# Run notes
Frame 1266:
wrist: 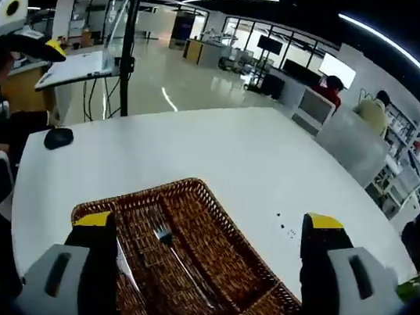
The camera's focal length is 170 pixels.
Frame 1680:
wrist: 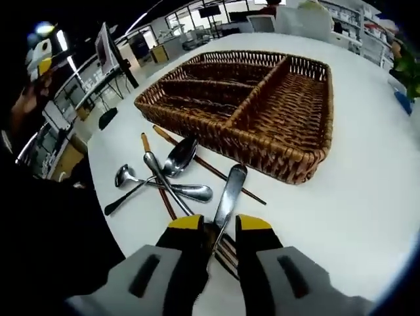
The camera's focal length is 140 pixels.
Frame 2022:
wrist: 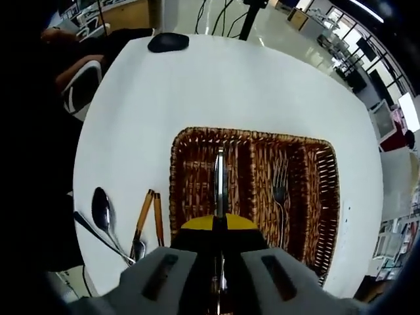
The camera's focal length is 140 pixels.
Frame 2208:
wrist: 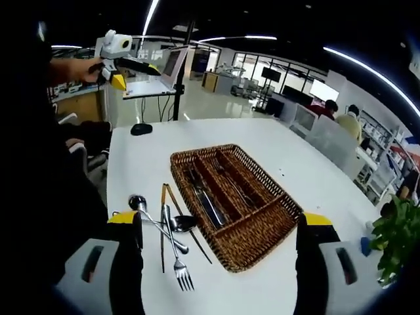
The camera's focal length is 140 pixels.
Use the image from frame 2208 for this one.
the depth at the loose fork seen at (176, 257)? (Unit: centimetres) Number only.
21.3
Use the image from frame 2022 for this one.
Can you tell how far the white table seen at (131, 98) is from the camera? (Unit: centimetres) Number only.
19.8
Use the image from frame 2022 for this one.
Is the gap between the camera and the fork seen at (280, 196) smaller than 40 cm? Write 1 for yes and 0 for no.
1
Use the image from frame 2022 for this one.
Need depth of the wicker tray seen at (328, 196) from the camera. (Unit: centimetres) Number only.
18.1
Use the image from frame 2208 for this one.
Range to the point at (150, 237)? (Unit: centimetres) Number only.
23.3
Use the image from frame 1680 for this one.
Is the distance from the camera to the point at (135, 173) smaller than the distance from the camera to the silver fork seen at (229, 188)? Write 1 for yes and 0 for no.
0
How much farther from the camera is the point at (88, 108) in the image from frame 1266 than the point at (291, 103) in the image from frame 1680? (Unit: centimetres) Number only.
149.6
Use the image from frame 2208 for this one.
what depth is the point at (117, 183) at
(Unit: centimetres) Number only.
31.5
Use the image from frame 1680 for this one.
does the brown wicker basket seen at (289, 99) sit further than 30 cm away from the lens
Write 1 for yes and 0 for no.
0
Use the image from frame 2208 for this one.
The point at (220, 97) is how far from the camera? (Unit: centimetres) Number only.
453.8
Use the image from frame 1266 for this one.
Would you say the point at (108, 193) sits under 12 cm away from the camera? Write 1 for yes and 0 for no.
0
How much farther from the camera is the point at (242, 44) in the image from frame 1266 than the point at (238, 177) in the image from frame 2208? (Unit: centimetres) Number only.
435.8
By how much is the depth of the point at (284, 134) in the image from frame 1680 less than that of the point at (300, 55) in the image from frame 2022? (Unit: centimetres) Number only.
168.7
